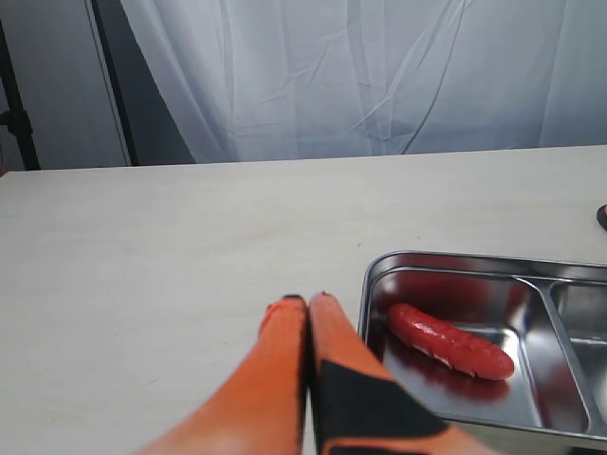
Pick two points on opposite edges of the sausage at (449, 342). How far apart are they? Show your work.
Actual span ≈ 2.6 cm
Opposite edges: (441, 361), (456, 328)
Span in pixels = sqrt((456 - 441)^2 + (361 - 328)^2) = 36 px
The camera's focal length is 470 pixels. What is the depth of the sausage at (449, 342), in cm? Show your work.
Distance from the camera = focal length * actual span / span in pixels = 470 * 2.6 / 36 = 33.9 cm
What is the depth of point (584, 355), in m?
0.363
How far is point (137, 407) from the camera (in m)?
0.337
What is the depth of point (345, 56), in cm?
71.4
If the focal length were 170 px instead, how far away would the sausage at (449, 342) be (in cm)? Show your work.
Distance from the camera = focal length * actual span / span in pixels = 170 * 2.6 / 36 = 12.3 cm
